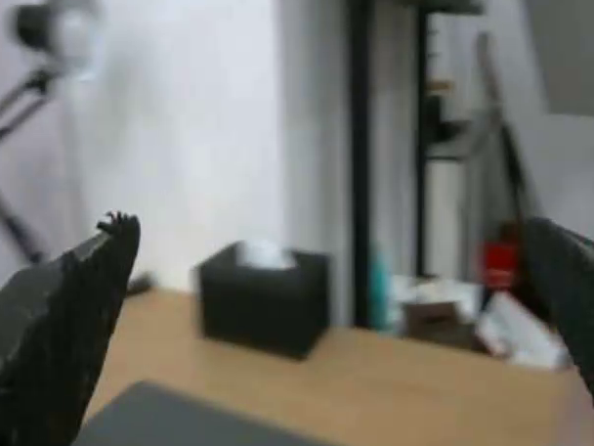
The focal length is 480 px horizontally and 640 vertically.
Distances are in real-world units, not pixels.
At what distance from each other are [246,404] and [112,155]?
0.56 m

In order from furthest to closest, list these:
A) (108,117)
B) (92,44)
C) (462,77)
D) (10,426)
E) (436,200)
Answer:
1. (462,77)
2. (436,200)
3. (108,117)
4. (92,44)
5. (10,426)

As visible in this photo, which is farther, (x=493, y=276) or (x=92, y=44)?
(x=493, y=276)

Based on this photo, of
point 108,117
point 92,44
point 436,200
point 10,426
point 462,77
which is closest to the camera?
point 10,426

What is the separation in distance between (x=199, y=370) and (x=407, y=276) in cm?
78.1

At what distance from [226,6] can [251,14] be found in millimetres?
52

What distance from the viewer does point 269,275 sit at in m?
0.74

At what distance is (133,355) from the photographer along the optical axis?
0.77 m

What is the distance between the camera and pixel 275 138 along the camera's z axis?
807 mm

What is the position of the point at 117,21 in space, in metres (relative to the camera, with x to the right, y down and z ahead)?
(-0.346, -0.293, 0.926)

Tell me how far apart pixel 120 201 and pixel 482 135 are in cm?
168.5

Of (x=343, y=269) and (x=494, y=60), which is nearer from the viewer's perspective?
(x=343, y=269)

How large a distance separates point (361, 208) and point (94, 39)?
1.711 feet

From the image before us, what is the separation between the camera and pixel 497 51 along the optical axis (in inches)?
102.31

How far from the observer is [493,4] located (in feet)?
8.39

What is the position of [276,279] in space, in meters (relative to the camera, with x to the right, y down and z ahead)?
(-0.031, 0.064, 0.733)

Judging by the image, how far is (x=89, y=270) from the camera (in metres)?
0.10

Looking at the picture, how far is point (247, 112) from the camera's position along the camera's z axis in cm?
82.2

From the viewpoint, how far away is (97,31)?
0.82 metres

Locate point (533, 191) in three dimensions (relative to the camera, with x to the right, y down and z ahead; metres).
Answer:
(1.325, -0.134, 2.660)

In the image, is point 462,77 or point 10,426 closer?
point 10,426

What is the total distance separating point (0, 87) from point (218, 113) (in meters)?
0.66

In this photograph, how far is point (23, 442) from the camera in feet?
0.25
